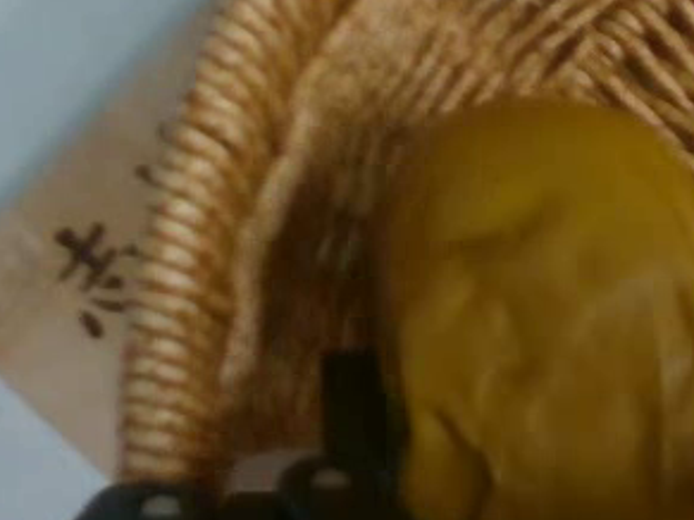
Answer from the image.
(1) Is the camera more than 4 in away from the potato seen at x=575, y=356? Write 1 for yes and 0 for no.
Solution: 1
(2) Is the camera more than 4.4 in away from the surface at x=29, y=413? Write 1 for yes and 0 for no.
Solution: 1
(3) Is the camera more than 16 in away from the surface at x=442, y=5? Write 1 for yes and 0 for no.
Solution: 0
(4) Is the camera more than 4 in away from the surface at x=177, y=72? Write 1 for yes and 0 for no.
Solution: 1
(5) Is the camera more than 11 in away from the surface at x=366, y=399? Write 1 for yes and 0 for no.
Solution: 0
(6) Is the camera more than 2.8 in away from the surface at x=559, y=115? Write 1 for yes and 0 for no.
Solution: 1
